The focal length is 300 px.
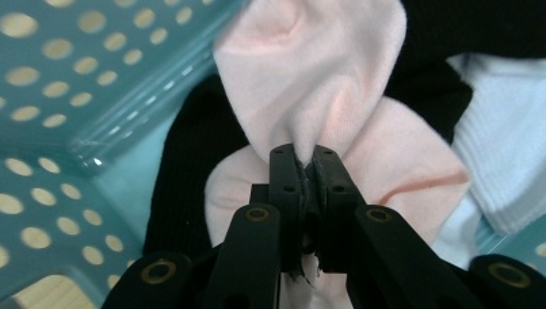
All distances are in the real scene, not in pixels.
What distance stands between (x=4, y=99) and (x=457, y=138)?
0.192m

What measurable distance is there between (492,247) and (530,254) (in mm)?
17

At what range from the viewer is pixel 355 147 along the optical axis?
107mm

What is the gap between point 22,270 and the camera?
3.54 inches

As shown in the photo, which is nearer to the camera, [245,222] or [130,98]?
[245,222]

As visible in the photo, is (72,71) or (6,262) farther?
(72,71)

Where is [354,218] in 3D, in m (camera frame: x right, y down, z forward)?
(0.020, 0.016, 0.073)

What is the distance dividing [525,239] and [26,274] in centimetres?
21.5

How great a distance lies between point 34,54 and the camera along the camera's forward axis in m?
0.099

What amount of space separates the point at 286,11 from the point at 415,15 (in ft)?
0.188

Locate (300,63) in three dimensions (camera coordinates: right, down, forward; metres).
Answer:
(0.011, -0.038, 0.122)

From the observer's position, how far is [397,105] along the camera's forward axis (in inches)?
4.62

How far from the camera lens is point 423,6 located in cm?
12.8

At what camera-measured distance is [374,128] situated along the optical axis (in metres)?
0.110

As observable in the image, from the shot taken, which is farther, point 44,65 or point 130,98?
point 130,98

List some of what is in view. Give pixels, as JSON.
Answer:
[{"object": "pink sock", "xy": [315, 73]}]

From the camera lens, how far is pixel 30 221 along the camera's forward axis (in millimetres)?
104

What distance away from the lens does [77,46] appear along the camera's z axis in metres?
0.108
